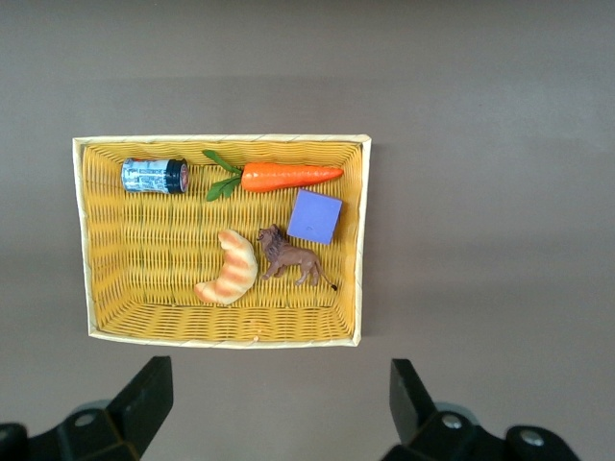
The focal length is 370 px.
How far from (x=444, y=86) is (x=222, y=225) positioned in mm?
380

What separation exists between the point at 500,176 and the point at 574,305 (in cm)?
23.7

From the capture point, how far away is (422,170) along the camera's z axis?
0.546 meters

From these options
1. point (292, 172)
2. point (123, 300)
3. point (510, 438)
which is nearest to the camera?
point (510, 438)

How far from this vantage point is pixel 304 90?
0.532 metres

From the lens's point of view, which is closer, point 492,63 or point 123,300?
point 492,63

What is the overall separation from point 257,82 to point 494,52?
0.340m

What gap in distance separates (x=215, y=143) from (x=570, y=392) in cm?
66.5

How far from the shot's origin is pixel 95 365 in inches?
23.36

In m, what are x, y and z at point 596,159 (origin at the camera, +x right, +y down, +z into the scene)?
(0.421, -0.106, 0.542)

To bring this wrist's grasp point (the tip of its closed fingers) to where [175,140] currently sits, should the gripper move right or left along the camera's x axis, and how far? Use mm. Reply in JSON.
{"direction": "left", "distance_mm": 162}

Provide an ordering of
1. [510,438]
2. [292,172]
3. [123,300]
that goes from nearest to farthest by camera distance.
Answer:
[510,438], [292,172], [123,300]

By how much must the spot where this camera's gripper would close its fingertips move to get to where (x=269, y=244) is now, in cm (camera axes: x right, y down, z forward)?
(-4.7, -4.2, 37.0)

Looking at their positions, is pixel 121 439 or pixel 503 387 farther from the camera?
pixel 503 387

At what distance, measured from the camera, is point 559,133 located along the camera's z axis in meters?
0.538

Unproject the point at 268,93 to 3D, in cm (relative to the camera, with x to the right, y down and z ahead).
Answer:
(-6.0, -19.9, 53.3)

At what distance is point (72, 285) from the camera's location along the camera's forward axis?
0.575m

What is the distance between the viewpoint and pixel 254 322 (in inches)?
21.36

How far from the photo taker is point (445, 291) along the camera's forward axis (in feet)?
1.871

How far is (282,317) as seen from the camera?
0.551m

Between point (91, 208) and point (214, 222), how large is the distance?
16.4 cm

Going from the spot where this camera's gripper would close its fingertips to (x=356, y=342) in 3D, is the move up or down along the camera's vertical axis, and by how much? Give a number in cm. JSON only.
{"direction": "down", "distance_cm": 9.2}

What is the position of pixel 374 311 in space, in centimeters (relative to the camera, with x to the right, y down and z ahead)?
(9.9, 12.3, 57.5)

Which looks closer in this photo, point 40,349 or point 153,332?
point 153,332

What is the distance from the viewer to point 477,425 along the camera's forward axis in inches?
4.06

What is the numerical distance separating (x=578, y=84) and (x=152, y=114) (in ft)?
2.024

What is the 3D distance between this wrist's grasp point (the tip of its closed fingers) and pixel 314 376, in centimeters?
46.1
